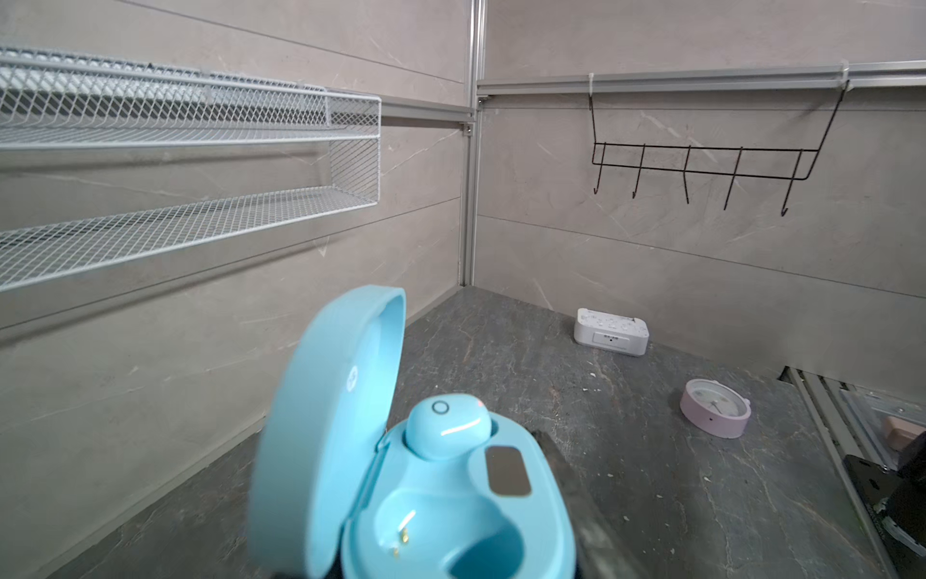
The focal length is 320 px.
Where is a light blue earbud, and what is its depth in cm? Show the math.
Position in the image: (448, 427)
Edge pixels: (405, 435), (490, 418)
Apparent size = sqrt((490 - 405)^2 + (435 - 418)^2) = 87 px
Real size: about 2.2 cm
Depth = focal length * real size / apparent size = 320 * 2.2 / 87 = 8.1 cm
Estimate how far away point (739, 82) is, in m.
0.547
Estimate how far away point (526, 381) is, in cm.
58.0
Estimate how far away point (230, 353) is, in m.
0.447
